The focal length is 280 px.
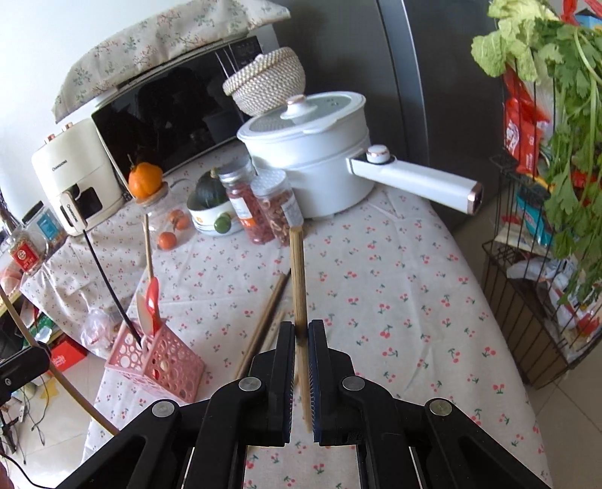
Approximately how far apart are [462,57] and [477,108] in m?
0.158

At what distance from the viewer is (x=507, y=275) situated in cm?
40.5

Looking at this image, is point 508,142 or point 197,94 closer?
point 508,142

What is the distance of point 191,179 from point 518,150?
69.6 cm

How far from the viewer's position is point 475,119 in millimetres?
591

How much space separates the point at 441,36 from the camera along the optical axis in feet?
1.371

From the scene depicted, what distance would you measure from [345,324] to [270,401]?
0.967 feet

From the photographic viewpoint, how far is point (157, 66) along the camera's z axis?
49.0cm

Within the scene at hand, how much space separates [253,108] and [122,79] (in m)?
0.323

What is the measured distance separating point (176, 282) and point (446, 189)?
481 mm

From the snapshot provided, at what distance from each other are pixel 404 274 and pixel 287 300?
17.0 centimetres

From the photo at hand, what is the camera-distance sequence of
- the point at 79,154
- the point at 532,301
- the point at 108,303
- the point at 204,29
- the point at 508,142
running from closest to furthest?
the point at 508,142, the point at 532,301, the point at 204,29, the point at 79,154, the point at 108,303

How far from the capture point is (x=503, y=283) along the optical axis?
1.425 ft

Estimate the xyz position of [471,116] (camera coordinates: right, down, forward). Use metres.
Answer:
(0.444, -0.361, 0.579)

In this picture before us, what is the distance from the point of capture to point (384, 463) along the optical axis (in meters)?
0.040

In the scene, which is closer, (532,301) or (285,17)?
(532,301)

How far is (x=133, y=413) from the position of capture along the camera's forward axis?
0.309 metres

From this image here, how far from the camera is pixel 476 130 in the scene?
0.614 m

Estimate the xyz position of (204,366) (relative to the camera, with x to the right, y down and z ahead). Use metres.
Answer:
(-0.136, 0.156, 0.350)

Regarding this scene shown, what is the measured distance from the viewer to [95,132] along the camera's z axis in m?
0.575

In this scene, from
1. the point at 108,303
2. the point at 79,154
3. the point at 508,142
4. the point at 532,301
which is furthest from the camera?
the point at 108,303

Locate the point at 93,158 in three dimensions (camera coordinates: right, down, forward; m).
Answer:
(-0.571, -0.258, 0.578)

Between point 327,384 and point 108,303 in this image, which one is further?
point 108,303
